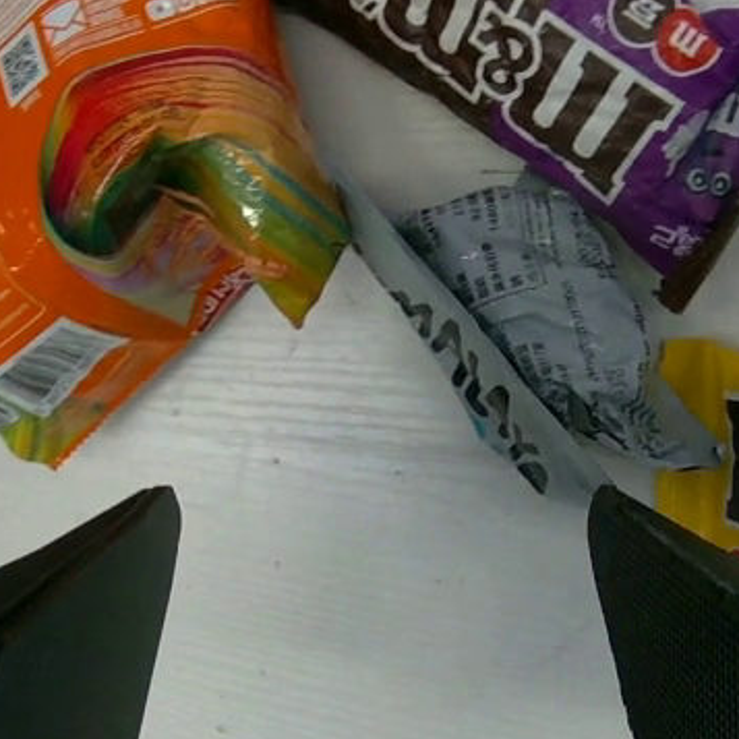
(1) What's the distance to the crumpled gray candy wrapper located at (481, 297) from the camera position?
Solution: Approx. 16.0 centimetres
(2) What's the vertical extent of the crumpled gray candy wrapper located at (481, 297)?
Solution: Approx. 3.1 centimetres
